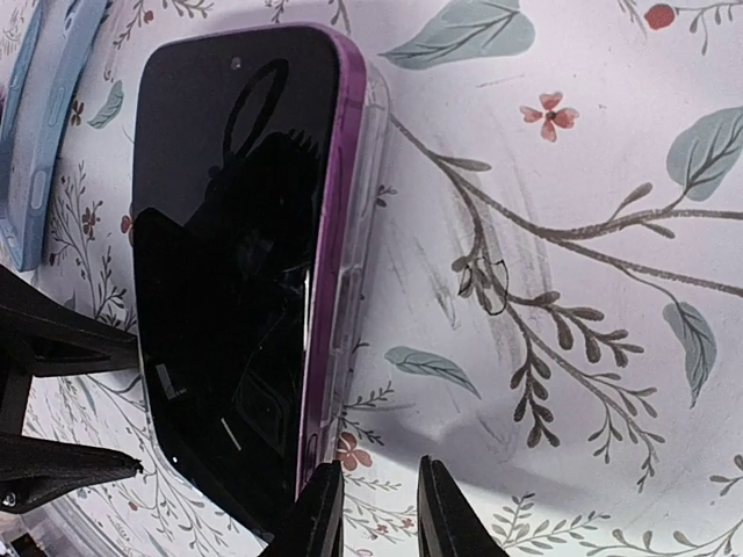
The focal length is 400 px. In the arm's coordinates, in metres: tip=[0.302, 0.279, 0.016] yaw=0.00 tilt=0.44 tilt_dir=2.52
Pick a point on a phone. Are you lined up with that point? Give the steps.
Phone: pixel (261, 122)
Spot straight below the gripper: (391, 457)
Gap right in the picture ≈ -0.019 m
Gap up in the picture ≈ 0.086 m
Picture right, in the arm's axes = (cos(yaw), sin(yaw)) = (cos(0.00), sin(0.00)) = (1.000, 0.000)
Picture up, in the arm's axes = (-sin(yaw), cos(yaw)) = (0.000, 1.000)
Move = gap right · picture right + gap up · picture up = -0.019 · (1.000, 0.000) + 0.086 · (0.000, 1.000) = (-0.019, 0.086) m
Goal = tip + move = (0.302, 0.279) + (-0.019, 0.086) = (0.283, 0.365) m
Distance to move = √((-0.019)² + 0.086²) = 0.088 m
Lined up (within 0.02 m)? 0.088 ≥ 0.02, so no
